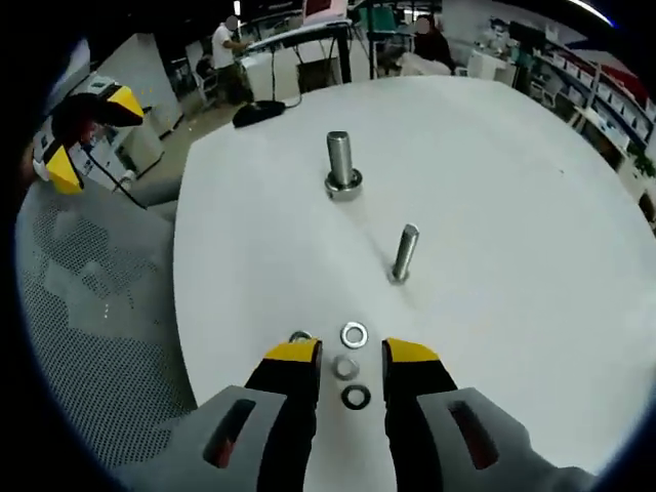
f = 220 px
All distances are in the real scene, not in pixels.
how far is it point (280, 203) to point (314, 105)
Approx. 27.6 centimetres

How far into the scene is point (280, 203), counting from the camera?
Approx. 21.4 centimetres

How far does point (523, 288) lie from the point of view of this shot?
Approx. 13.8 centimetres

